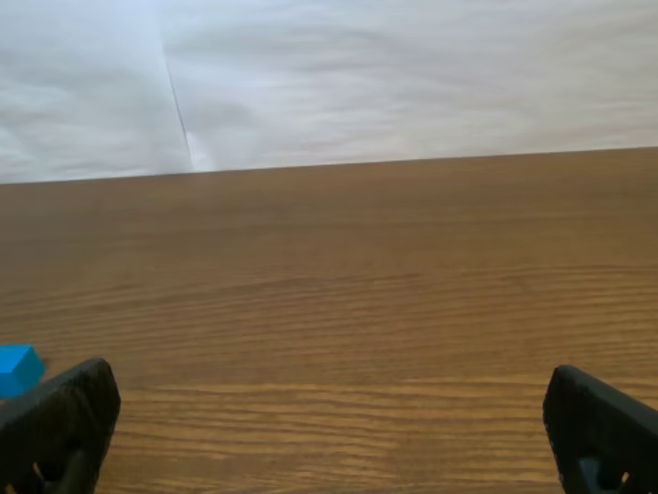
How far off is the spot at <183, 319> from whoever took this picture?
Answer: 14.9 inches.
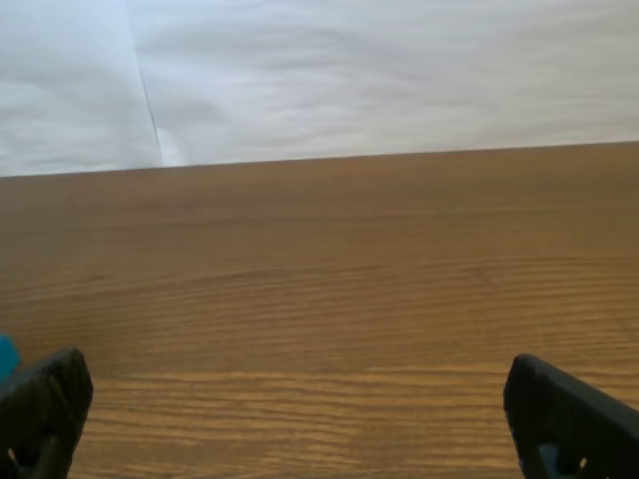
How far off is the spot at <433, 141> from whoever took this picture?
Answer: 24.3 inches.
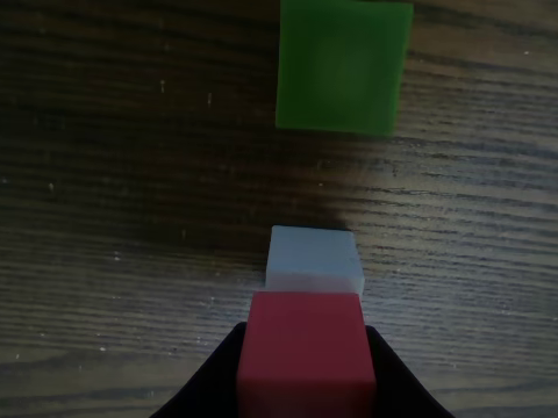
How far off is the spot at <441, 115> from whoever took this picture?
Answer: 4.1 inches.
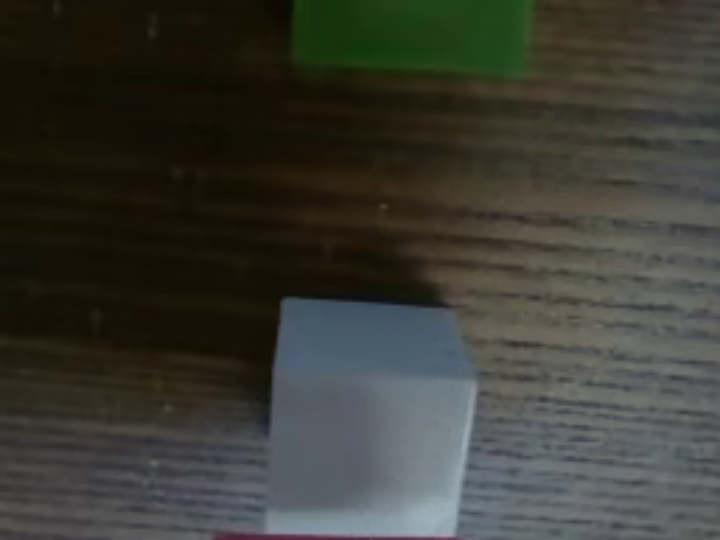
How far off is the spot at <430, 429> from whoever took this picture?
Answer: 4.5 inches.
